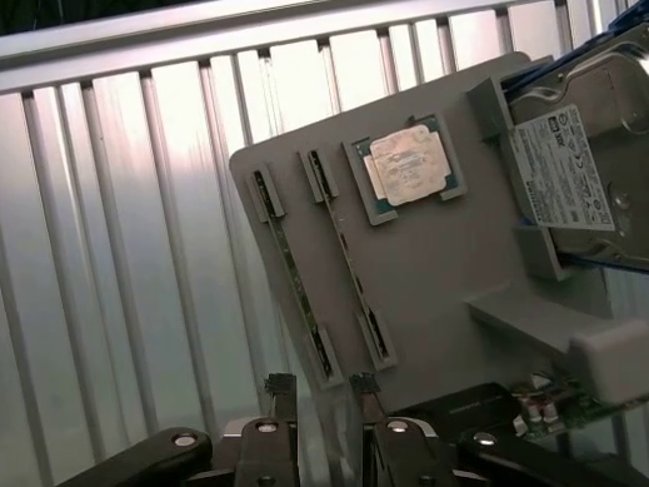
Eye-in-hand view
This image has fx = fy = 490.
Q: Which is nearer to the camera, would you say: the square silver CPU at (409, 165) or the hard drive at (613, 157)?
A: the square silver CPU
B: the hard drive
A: B
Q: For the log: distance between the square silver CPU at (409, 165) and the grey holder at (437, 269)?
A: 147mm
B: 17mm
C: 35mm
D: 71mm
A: D
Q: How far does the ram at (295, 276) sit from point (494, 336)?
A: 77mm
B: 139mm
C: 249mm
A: B
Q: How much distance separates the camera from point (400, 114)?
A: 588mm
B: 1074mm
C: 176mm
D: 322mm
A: D
